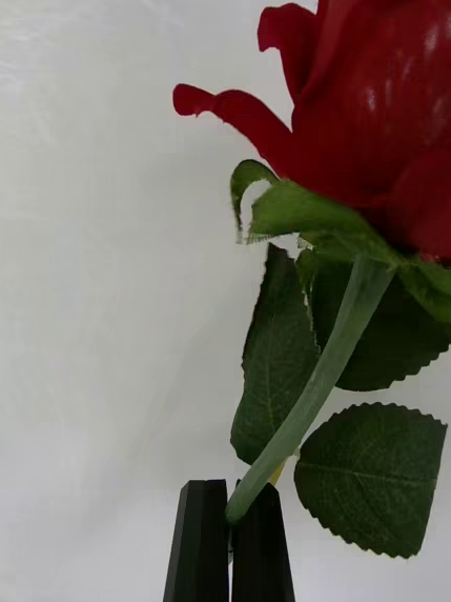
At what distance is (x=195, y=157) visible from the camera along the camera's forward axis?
148 mm

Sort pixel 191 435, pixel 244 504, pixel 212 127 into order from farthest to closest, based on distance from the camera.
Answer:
pixel 191 435 > pixel 212 127 > pixel 244 504

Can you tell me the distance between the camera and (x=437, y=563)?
22.8cm

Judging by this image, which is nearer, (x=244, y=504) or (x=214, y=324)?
(x=244, y=504)

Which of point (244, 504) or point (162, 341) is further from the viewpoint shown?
point (162, 341)

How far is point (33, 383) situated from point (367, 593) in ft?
0.703

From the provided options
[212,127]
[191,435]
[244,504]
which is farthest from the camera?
[191,435]

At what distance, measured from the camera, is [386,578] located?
230 millimetres

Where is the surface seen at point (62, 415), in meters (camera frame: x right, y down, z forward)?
(-0.071, 0.050, 0.182)

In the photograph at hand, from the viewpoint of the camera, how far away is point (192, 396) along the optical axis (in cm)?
18.2

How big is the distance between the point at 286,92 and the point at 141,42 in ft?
0.169

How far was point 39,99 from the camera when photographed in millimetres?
138

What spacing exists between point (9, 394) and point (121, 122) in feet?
0.397

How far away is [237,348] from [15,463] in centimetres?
11.4

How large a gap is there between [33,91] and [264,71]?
0.079 meters

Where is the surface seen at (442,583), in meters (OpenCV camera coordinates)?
(0.123, 0.160, 0.234)

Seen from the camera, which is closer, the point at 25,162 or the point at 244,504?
the point at 244,504

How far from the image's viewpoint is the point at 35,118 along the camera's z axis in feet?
0.461

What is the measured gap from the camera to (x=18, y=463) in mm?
189

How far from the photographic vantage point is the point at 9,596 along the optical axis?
21.7 centimetres

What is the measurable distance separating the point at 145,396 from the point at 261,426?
0.293 ft

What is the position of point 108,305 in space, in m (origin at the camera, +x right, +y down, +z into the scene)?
(-0.046, 0.002, 0.165)

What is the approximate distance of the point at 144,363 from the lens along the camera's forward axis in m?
0.175
